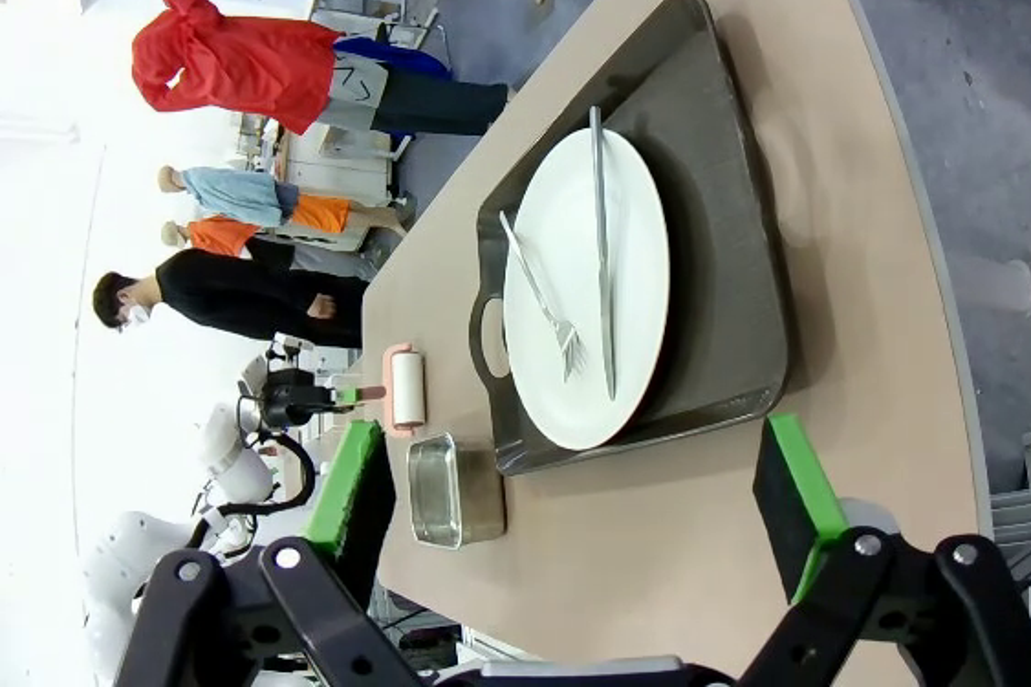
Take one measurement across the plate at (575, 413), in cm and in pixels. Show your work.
Actual size ≈ 25.1 cm
Edge pixels: (586, 130), (586, 447)
Apparent size = 447 - 130 = 317 px
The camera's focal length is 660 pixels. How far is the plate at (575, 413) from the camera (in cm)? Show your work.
Depth = focal length × actual size / apparent size = 660 × 25.1 / 317 = 52.3 cm
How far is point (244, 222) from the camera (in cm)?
326.0
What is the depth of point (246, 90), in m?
1.922
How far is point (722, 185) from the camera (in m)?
0.418
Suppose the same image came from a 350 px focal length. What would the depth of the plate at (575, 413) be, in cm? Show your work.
Depth = focal length × actual size / apparent size = 350 × 25.1 / 317 = 27.7 cm
